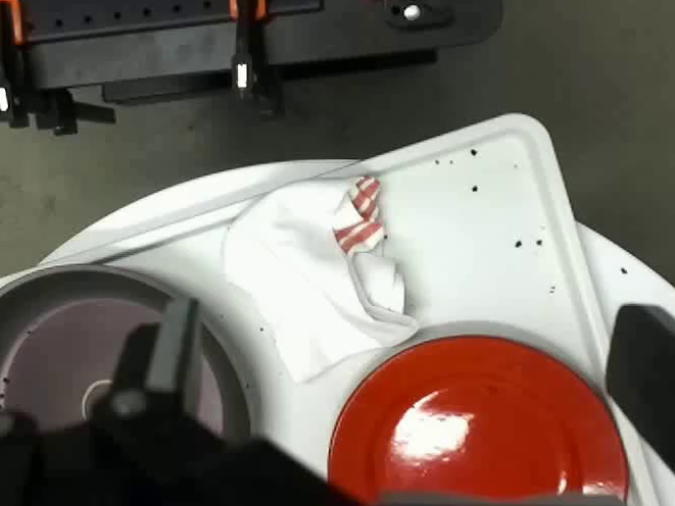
[request] Which one is less deep in the scene, the dark pan at (66, 352) or the point at (502, 92)?
[reply] the dark pan at (66, 352)
[request] Does the point at (612, 55) or the towel at (312, 281) sit farther from the camera?
[reply] the point at (612, 55)
[request] Find the depth of the white tray at (465, 269). (in cm)
[reply] 69.0 cm
[request] How far back is the point at (118, 171) relative to the point at (291, 181), as seen by the camera, in cm?
[reply] 82.5 cm
[request] Looking at this photo, what's the depth of the point at (513, 12), in cm?
[reply] 141.8 cm
[request] What's the depth of the point at (587, 268) in this frame, in cm?
[reply] 66.8 cm
